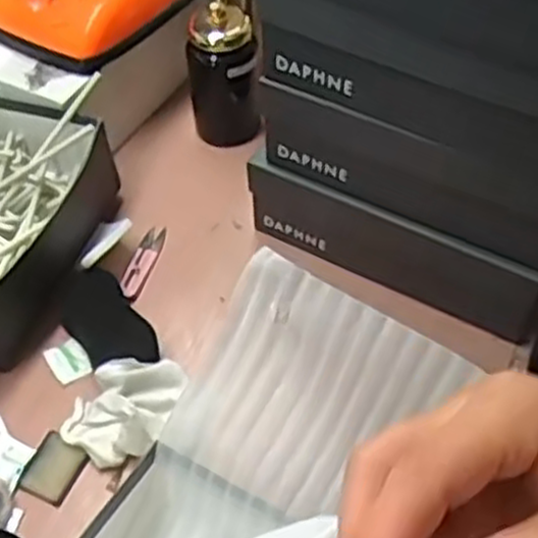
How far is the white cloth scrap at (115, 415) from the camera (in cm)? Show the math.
Edges: (167, 359), (99, 470)
Physical span ≈ 11.6 cm
Span in the image = √((167 − 99)² + (470 − 359)²) = 130 px
Focal length ≈ 810 px
Depth = focal length × physical span / span in the image = 810 × 11.6 / 130 = 72.3 cm
